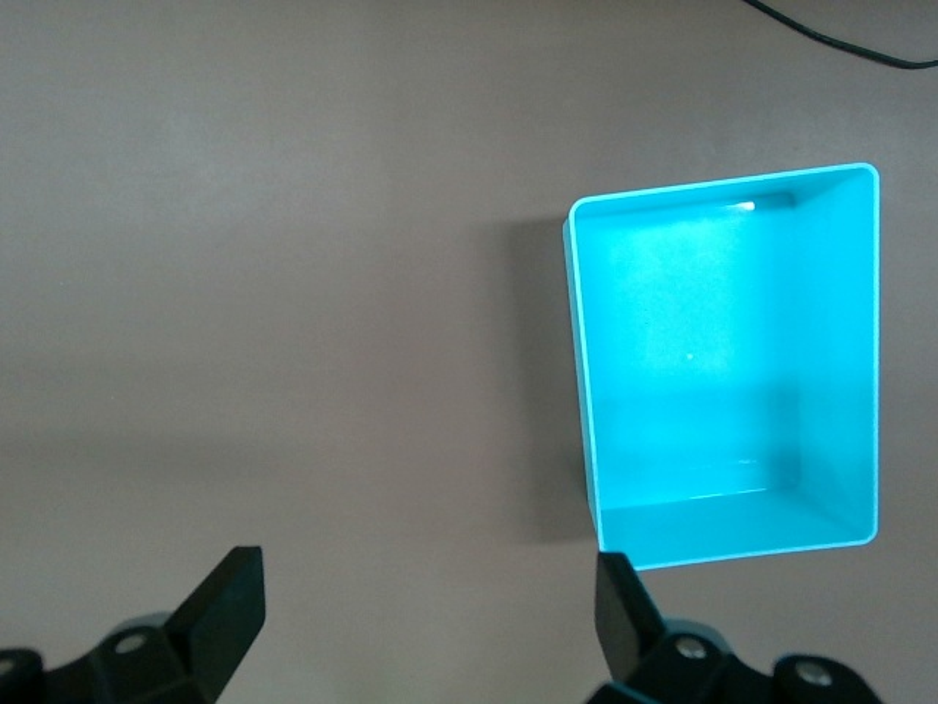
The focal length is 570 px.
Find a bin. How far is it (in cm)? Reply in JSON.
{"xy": [585, 367], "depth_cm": 49.0}
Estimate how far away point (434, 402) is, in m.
0.571
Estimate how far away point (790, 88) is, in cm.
52.0
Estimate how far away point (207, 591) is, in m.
0.125
